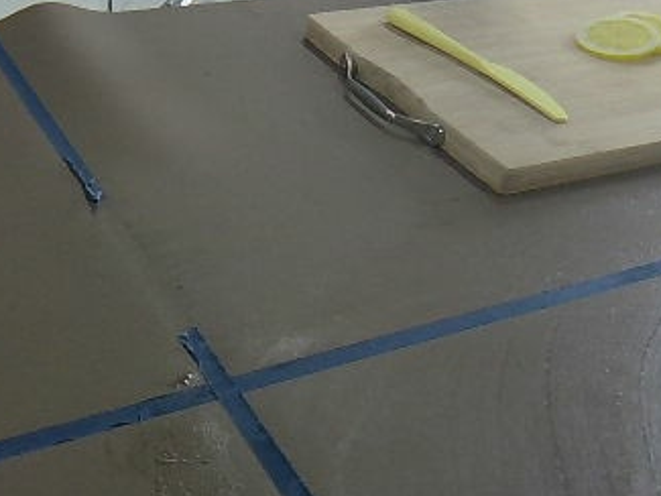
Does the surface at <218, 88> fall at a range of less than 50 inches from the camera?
Yes.
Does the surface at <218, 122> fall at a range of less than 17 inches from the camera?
No.
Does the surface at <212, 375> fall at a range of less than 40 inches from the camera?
Yes.
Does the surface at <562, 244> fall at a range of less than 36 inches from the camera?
Yes.
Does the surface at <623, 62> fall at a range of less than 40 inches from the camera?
Yes.
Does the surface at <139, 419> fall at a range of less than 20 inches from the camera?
Yes.
